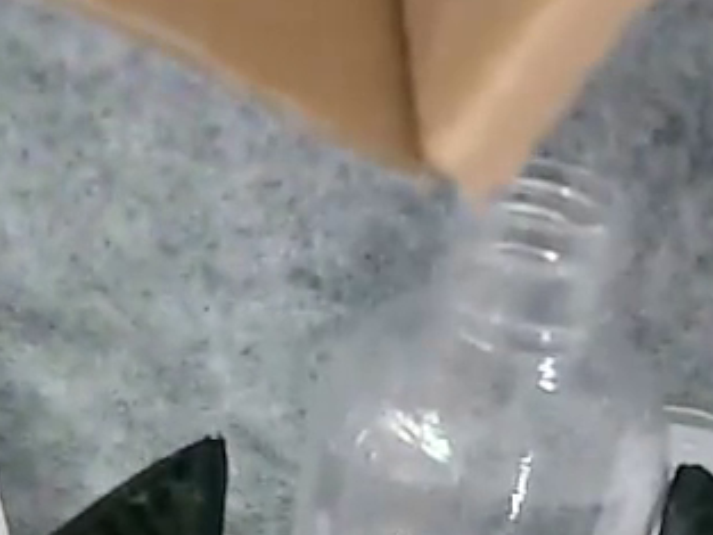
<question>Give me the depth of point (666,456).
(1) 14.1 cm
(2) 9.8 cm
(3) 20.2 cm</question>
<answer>(1) 14.1 cm</answer>
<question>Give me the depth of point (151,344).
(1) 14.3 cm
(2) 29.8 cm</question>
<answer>(1) 14.3 cm</answer>
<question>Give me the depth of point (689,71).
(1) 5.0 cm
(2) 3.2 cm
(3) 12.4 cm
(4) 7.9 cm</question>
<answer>(3) 12.4 cm</answer>
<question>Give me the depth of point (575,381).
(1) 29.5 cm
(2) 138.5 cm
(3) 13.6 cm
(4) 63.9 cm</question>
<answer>(3) 13.6 cm</answer>
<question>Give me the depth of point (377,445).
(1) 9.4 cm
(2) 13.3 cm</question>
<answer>(2) 13.3 cm</answer>
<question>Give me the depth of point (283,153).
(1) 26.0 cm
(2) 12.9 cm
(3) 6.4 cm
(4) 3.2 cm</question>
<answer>(2) 12.9 cm</answer>
